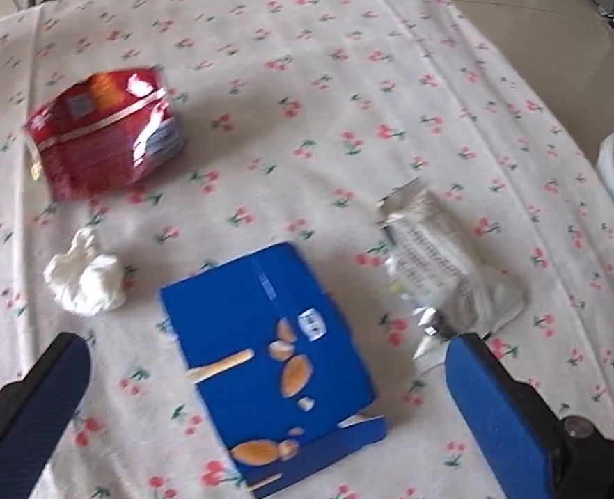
measured distance pixel <56, 173> to the bench at pixel <354, 58> = 9 inches
farthest of pixel <612, 404> and the bench at pixel <354, 58> = the bench at pixel <354, 58>
farther item, pixel <99, 117> vs pixel <354, 85> = pixel <354, 85>
